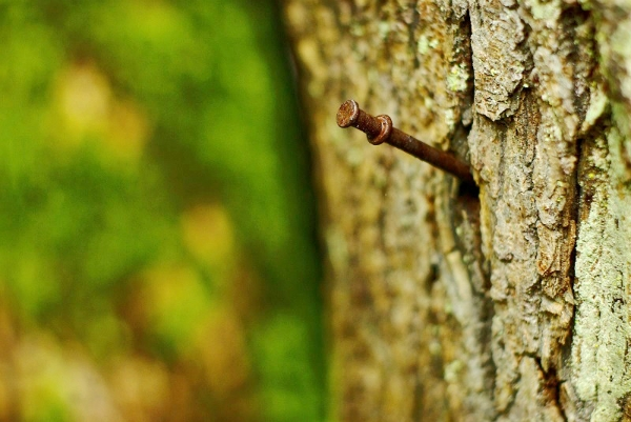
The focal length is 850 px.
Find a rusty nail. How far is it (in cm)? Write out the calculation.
Position in the image: (400, 140)
Opposite edges: (339, 109), (474, 181)
Span in the image = √((474 − 339)² + (181 − 109)²) = 153 px
Physical span ≈ 3.7 cm
Distance from the camera = focal length × physical span ÷ span in the image = 850 × 3.7 ÷ 153 = 20.6 cm
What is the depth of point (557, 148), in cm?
19.7
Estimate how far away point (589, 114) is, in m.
0.189
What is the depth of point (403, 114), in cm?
24.4
